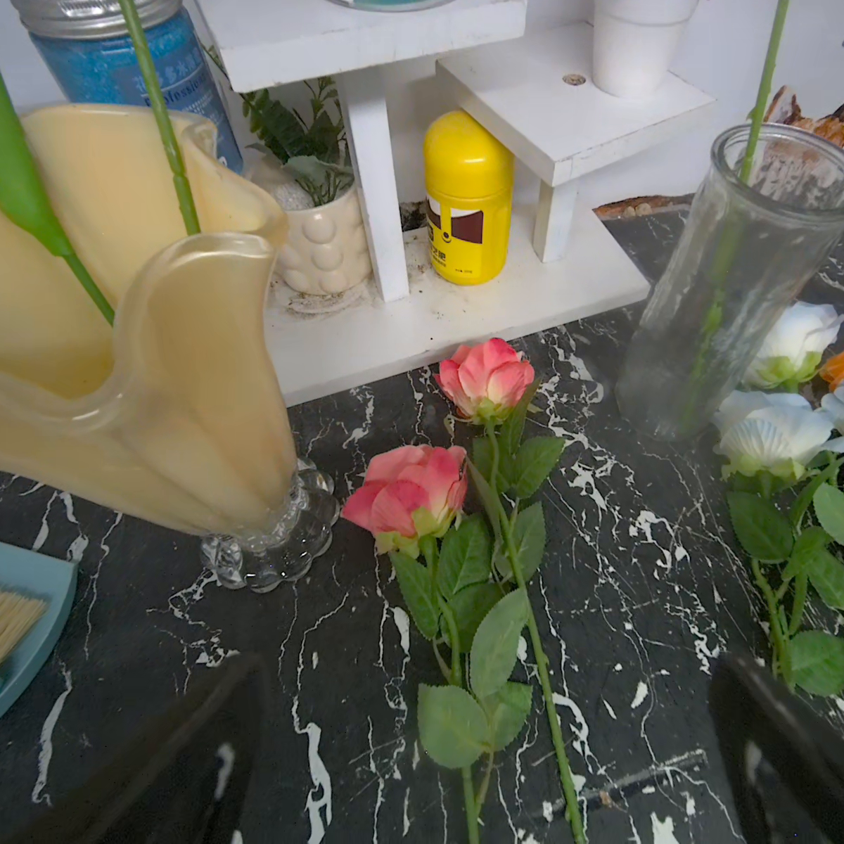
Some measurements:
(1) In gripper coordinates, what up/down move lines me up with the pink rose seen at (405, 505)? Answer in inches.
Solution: down: 3.7
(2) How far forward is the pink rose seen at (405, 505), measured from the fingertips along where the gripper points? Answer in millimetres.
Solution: 177
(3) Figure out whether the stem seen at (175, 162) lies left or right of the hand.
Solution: left
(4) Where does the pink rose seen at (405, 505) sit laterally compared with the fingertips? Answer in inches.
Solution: left: 2.1
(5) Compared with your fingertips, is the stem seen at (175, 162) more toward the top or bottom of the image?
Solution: top
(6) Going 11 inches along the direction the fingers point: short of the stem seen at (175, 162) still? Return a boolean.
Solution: false
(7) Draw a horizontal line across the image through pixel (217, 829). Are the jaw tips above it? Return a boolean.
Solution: true
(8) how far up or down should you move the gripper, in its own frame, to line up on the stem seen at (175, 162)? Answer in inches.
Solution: up: 3.4
